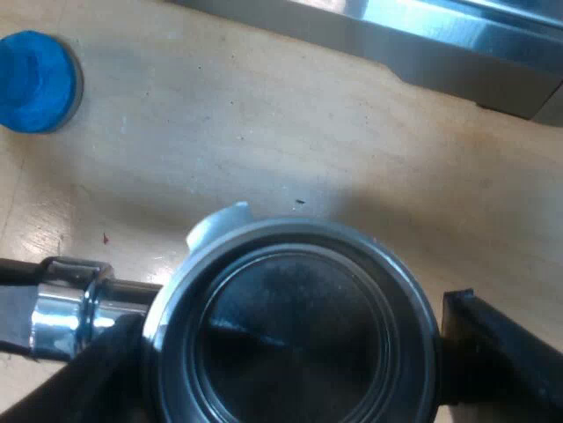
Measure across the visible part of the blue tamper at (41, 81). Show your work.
True size: about 4.9 cm
Endpoints: (41, 33), (41, 133)
Size in the image = 133 - 33 = 100 px
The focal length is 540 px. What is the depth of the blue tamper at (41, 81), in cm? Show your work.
Distance from the camera = focal length * true size / size in the image = 540 * 4.9 / 100 = 26.5 cm
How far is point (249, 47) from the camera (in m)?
0.264
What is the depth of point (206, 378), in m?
0.115
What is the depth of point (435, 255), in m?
0.249
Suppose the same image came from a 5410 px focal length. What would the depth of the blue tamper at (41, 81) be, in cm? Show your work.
Distance from the camera = focal length * true size / size in the image = 5410 * 4.9 / 100 = 265.1 cm
